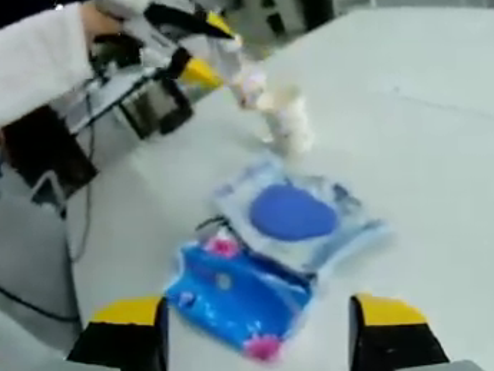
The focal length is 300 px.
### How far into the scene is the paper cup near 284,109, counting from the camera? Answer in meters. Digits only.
0.386

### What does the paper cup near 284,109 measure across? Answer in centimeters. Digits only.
5.5

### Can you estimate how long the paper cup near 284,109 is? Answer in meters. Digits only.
0.097

